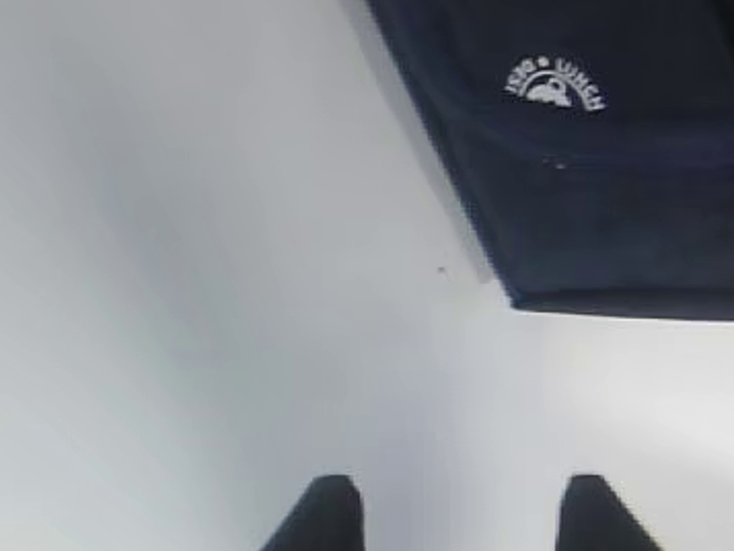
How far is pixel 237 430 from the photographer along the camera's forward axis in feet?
1.108

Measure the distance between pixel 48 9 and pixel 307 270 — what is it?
0.370 ft

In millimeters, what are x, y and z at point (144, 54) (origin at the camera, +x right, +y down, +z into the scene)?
(-67, -67, 313)

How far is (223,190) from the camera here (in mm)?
329

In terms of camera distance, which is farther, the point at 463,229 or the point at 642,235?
the point at 463,229

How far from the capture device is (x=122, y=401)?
0.317 m

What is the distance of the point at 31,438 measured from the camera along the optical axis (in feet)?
0.997

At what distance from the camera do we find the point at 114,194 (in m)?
0.311

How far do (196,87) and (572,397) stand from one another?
200 mm

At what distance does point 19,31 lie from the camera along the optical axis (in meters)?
0.295

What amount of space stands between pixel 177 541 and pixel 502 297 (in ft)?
0.491

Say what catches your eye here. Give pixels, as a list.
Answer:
- bag (691, 214)

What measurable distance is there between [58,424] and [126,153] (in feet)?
0.272

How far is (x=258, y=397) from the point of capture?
34.0 centimetres

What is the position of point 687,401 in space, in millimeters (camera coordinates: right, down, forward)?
(147, 58, 454)

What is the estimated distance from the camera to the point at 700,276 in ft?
0.883
